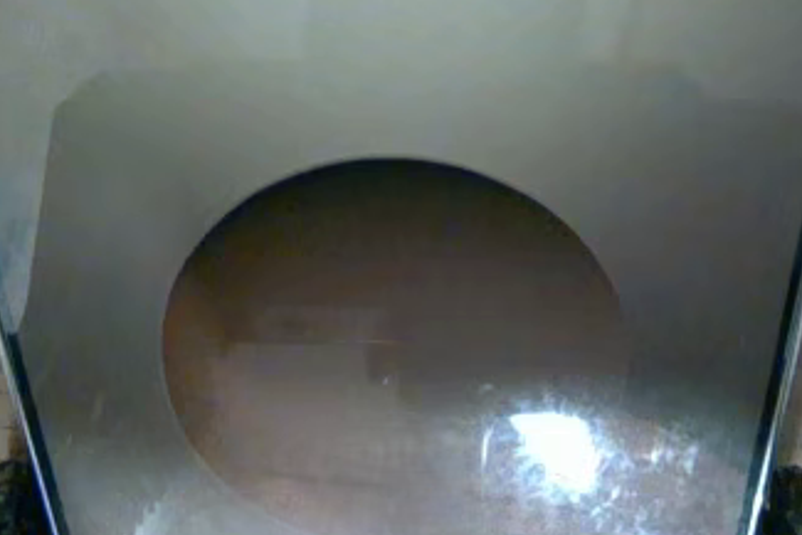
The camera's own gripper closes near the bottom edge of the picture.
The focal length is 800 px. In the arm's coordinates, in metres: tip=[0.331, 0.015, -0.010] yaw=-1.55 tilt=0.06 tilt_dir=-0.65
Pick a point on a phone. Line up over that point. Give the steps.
Phone: pixel (386, 228)
Spot straight below the gripper: (418, 510)
Gap right in the image ≈ -0.004 m
Gap up in the image ≈ 0.038 m
Image right, in the arm's axes = (cos(yaw), sin(yaw)) = (cos(-1.55), sin(-1.55)) = (0.021, -1.000)
Image up, in the arm's axes = (-sin(yaw), cos(yaw)) = (1.000, 0.021)
Move = gap right · image right + gap up · image up = -0.004 · (0.021, -1.000) + 0.038 · (1.000, 0.021) = (0.038, 0.005) m
Target = tip + move = (0.331, 0.015) + (0.038, 0.005) = (0.369, 0.020) m
Length of the move = √(0.038² + 0.005²) = 0.038 m
Lined up to begin with (within 0.02 m)? 0.038 ≥ 0.02, so no
